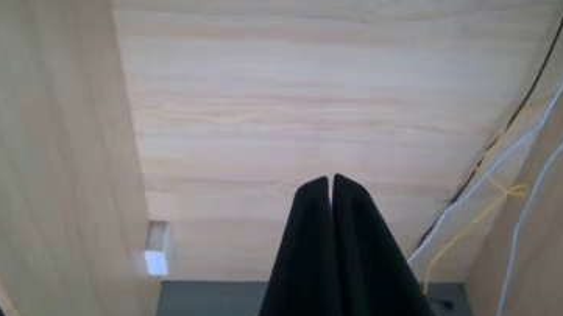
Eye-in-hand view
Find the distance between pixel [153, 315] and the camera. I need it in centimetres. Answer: 106.6 cm, roughly.
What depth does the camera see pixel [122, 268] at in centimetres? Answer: Maybe 83.5 cm.
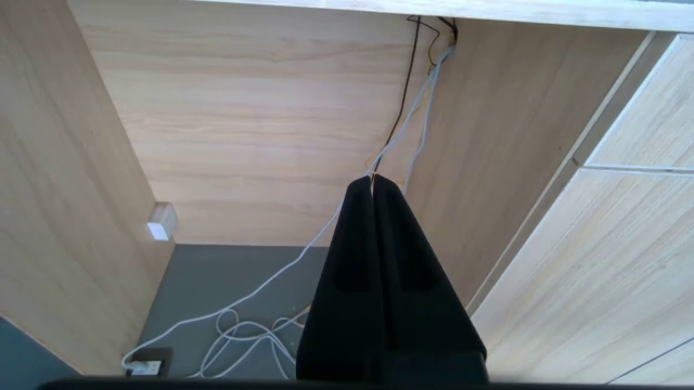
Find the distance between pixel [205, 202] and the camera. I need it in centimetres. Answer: 106.2 cm, roughly.
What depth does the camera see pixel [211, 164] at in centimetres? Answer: Maybe 96.1 cm.
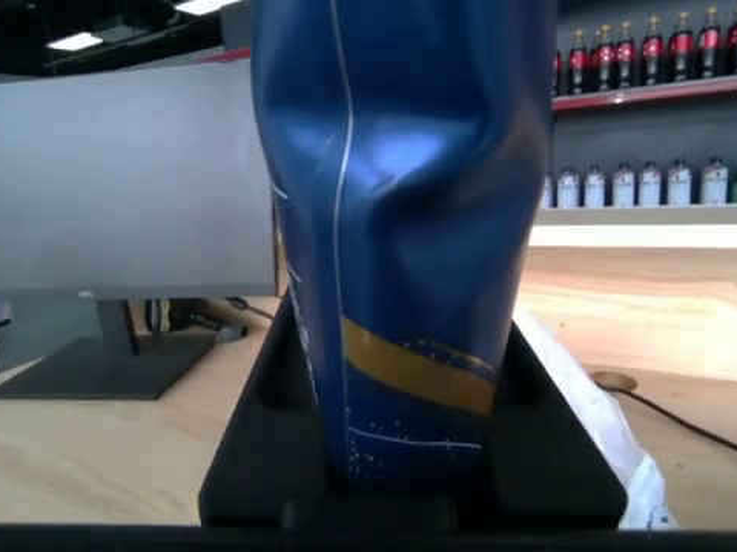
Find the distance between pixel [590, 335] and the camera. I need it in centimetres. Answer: 57.0 cm, roughly.
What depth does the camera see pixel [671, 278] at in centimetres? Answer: Maybe 51.9 cm.
